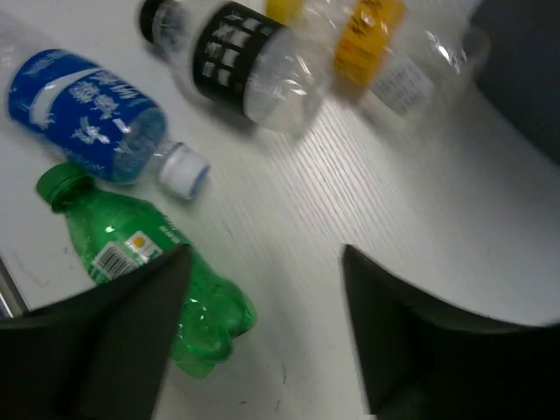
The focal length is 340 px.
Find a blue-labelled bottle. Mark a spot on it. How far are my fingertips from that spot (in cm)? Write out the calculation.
Where the fingertips would meet: at (265, 253), depth ≈ 14.9 cm
Blue-labelled bottle: at (76, 105), depth ≈ 19.1 cm
Forward = object depth - fingertip depth = 19.1 - 14.9 = 4.2 cm
Right of the fingertips ≈ -10.8 cm
Down from the fingertips ≈ -7.8 cm
Straight-line distance = sqrt(forward^2 + right^2 + down^2) = sqrt(4.2^2 + (-10.8)^2 + (-7.8)^2) = 14.0 cm
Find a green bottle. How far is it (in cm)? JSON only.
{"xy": [119, 231], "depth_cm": 19.6}
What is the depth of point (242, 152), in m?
0.256
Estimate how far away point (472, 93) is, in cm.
26.3
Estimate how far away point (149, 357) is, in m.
0.108
